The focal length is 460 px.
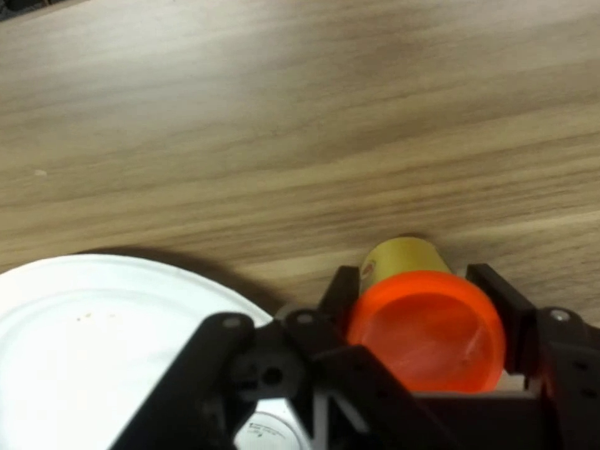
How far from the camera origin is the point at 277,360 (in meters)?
0.115

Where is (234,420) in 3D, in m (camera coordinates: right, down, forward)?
(-0.016, 0.049, 0.115)

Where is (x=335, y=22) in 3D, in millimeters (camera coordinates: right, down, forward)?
(13, -75, 169)

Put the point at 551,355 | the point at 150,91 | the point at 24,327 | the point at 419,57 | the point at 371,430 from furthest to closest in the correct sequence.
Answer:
the point at 24,327 > the point at 150,91 > the point at 419,57 > the point at 551,355 > the point at 371,430

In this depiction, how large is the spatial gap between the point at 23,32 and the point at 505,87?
0.620 feet

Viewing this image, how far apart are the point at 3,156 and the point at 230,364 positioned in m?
0.167

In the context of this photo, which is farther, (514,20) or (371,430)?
(514,20)

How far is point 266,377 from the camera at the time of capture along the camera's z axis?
11.5cm

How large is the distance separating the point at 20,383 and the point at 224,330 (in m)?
0.198

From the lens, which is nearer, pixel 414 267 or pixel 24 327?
pixel 414 267

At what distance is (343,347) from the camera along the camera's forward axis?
0.103m

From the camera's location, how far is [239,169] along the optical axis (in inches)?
7.66

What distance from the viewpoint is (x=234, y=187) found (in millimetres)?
197

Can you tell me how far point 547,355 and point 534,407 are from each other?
1.4 centimetres

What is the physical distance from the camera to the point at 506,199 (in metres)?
0.180

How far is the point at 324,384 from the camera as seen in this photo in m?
0.096

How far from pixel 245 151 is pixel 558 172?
12.5cm

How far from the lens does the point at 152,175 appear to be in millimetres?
202

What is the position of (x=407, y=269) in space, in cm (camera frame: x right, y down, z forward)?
(3.5, 1.4, 14.5)

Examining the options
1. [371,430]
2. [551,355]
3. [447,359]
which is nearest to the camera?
[371,430]

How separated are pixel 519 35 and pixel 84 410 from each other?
0.891ft

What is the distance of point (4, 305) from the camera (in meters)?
0.220

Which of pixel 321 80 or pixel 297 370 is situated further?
pixel 321 80
